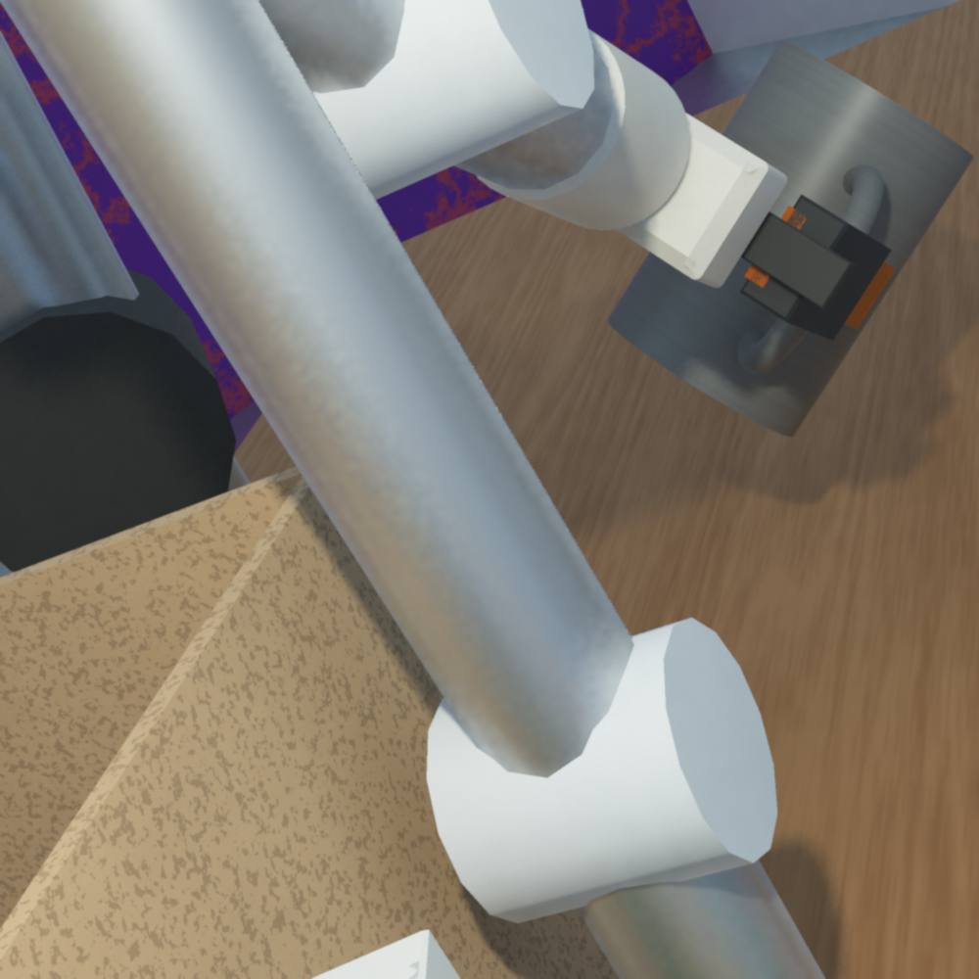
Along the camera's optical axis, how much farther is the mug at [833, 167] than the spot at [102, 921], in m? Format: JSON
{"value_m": 0.315}

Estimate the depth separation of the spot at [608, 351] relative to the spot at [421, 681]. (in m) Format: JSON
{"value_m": 0.649}

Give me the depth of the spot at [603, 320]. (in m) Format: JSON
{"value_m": 1.220}

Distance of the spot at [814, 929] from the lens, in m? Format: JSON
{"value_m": 0.639}

